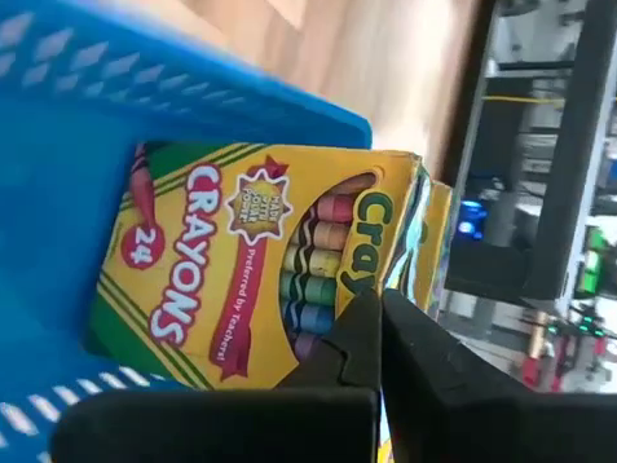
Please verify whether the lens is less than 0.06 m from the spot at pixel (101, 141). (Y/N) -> N
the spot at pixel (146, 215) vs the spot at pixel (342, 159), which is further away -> spot at pixel (146, 215)
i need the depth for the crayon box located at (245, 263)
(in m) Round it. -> 0.12
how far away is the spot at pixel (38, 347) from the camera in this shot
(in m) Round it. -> 0.14
